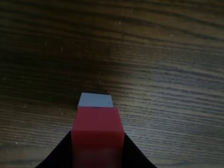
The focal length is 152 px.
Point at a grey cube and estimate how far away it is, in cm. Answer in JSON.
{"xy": [96, 100], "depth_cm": 11.7}
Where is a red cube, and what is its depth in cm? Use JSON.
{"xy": [98, 129], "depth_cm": 7.3}
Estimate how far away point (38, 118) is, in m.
0.139
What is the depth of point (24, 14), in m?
0.115
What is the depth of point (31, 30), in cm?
11.8
